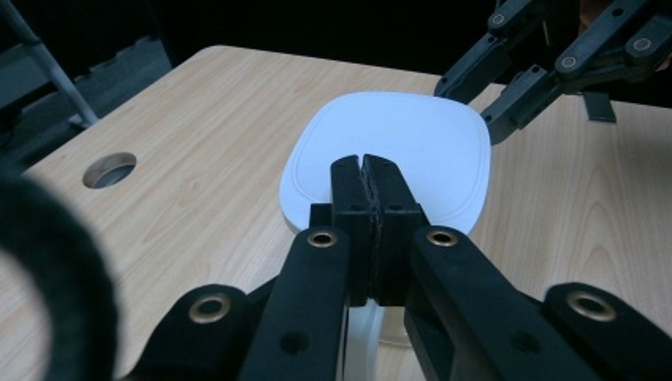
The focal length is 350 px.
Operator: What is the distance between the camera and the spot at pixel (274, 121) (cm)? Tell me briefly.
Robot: Depth: 35.3 cm.
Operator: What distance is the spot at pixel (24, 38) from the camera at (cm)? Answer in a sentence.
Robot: I'd estimate 125.9 cm.
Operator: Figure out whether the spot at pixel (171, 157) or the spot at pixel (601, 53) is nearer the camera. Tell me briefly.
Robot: The spot at pixel (601, 53), I think.
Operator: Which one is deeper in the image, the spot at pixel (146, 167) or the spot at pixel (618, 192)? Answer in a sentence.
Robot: The spot at pixel (146, 167) is further.
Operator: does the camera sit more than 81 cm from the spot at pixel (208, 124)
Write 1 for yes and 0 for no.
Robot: 0
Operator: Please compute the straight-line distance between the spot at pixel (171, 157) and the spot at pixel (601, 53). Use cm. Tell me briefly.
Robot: About 32.7 cm.
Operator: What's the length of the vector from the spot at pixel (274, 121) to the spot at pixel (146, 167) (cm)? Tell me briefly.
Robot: Estimated: 13.0 cm.
